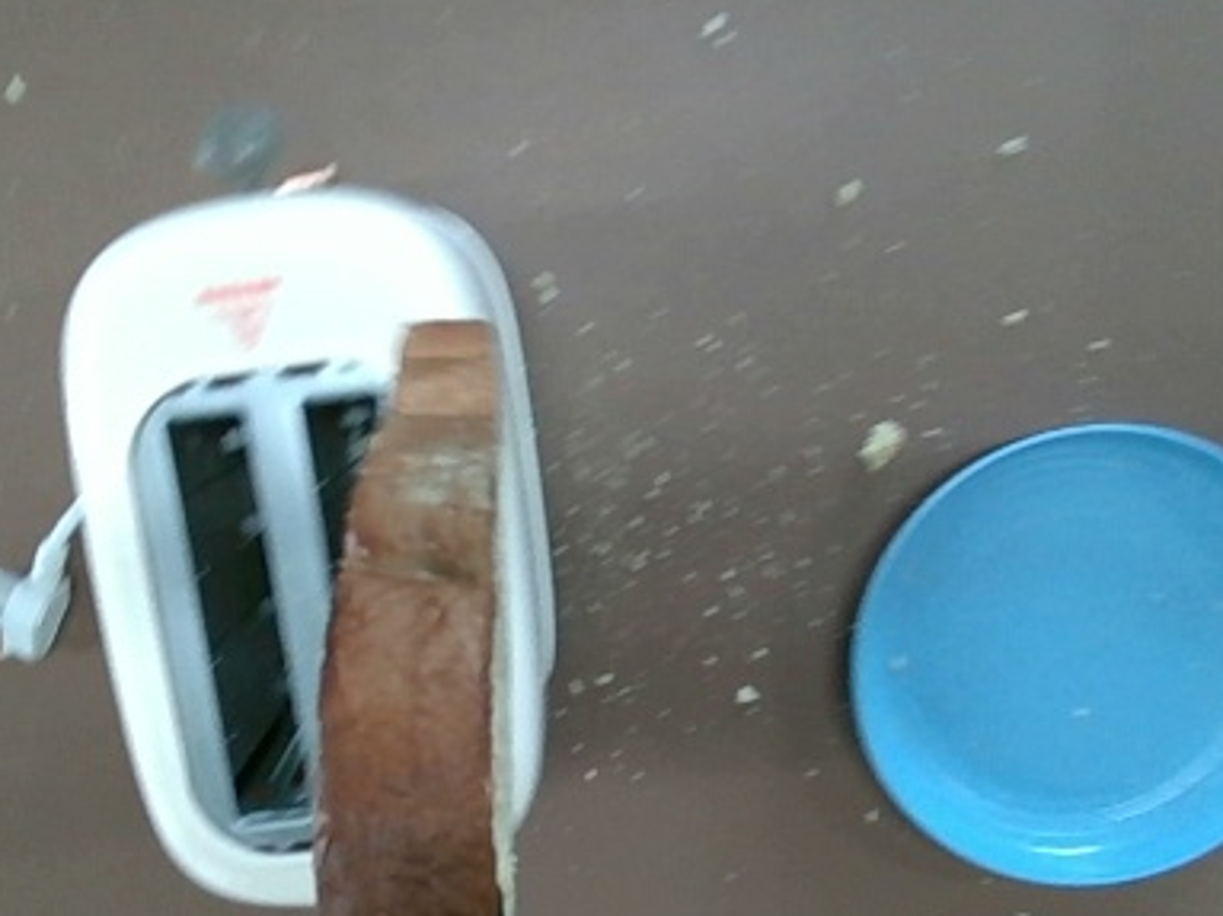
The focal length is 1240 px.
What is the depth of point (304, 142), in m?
0.509
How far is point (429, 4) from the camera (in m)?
0.499
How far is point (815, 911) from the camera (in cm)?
55.2
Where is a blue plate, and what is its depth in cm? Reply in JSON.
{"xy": [1100, 636], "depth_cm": 52.3}
